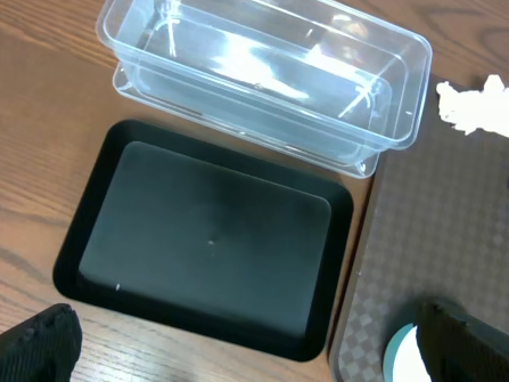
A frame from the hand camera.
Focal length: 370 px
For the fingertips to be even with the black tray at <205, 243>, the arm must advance 26.3 centimetres.
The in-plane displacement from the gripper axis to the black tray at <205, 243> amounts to 4.3 centimetres to the left and 15.5 centimetres down.
